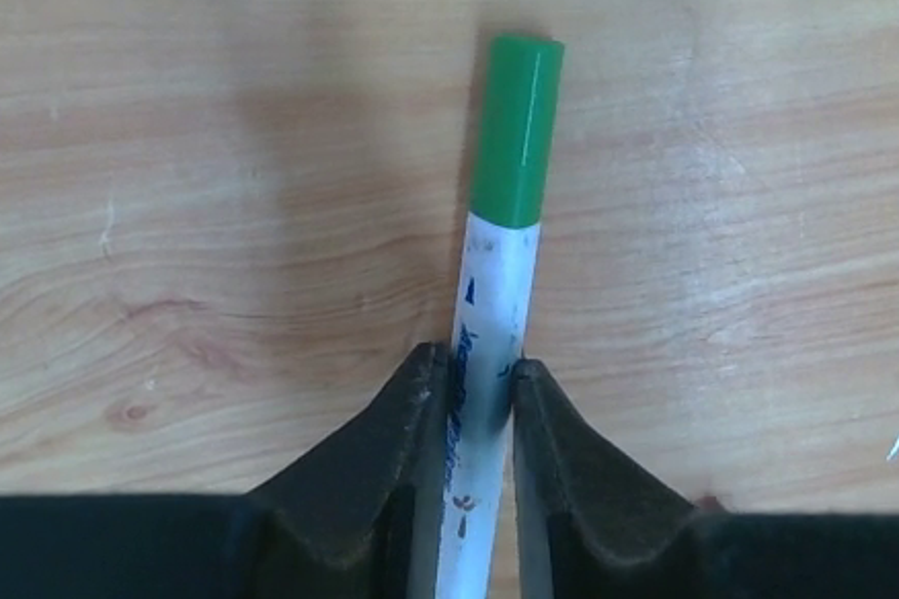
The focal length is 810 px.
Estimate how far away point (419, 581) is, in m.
0.088
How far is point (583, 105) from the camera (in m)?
0.139
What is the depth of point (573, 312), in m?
0.152
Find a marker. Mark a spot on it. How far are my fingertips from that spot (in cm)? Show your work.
Where the fingertips would meet: at (478, 365), depth ≈ 14.9 cm
Marker: at (499, 253), depth ≈ 13.4 cm
Forward = object depth - fingertip depth = 13.4 - 14.9 = -1.5 cm
Right of the fingertips ≈ 0.4 cm
Down from the fingertips ≈ -2.1 cm
Distance = sqrt(forward^2 + right^2 + down^2) = sqrt((-1.5)^2 + 0.4^2 + (-2.1)^2) = 2.6 cm
